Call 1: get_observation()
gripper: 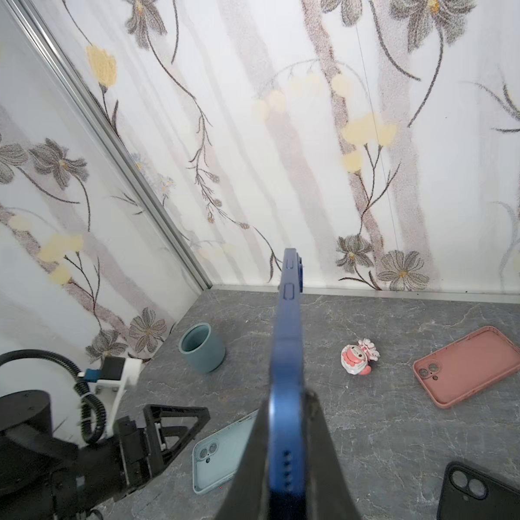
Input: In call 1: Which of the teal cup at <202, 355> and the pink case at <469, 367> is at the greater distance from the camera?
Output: The teal cup, it's more distant.
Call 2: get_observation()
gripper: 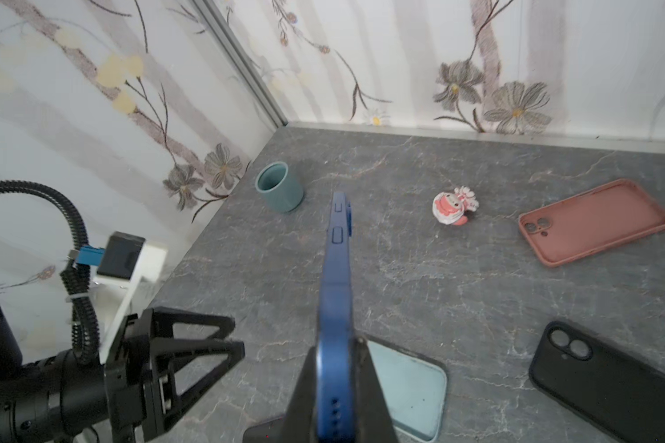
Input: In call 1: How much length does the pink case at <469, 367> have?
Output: It comes to about 0.151 m.
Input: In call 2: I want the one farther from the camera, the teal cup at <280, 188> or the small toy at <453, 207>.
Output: That's the teal cup.
